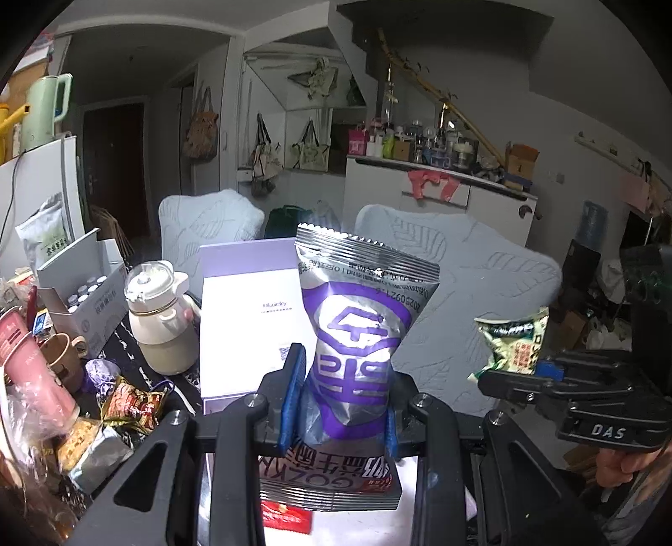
The distance between the camera and the cream kettle seen at (162,324) comes out to 27.7 centimetres.
In camera coordinates, the open lavender box seen at (235,294) has a depth of 37.7 centimetres.
Looking at the spot at pixel (209,159) and the green packet seen at (515,342), what sits nearer the lens is the green packet seen at (515,342).
When the spot at pixel (390,380) and the spot at pixel (377,174) are compared by camera distance, the farther is the spot at pixel (377,174).
The spot at pixel (525,212) has a depth from the camera of 106.8 centimetres.
The camera is separated from the spot at pixel (316,80) by 184.2 centimetres.
